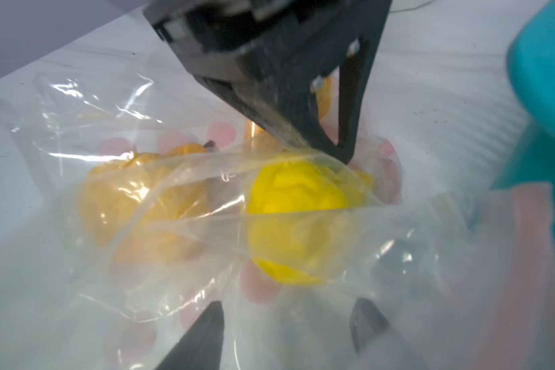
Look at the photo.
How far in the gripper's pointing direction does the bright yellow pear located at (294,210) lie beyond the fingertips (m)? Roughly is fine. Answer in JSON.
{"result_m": 0.03}

